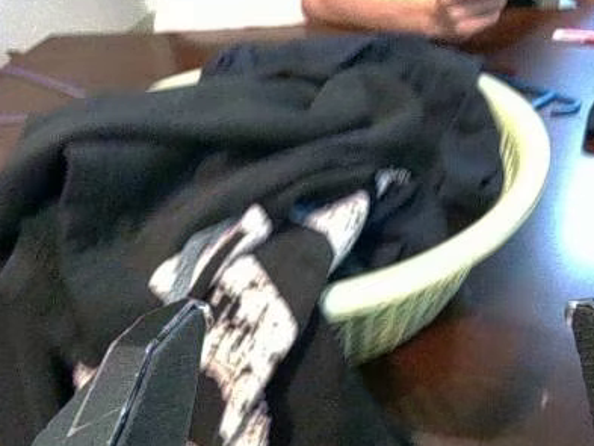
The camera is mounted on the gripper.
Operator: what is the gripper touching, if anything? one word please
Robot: clothing
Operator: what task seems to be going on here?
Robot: it looks like laundry is being sorted or moved in or out of a basket.
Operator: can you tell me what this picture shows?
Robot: a pale round basket heaped with dark clothes sits on a shiny dark table, with gripper jaws in front and a person's arm at the back.
Operator: Checking: how far is the green basket located at [458, 259] from my camera right now? Give it in millimetres. Don't use digits.
Robot: Two hundred forty-seven millimetres.
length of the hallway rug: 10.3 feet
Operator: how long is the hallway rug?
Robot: the hallway rug is 10.3 feet long.
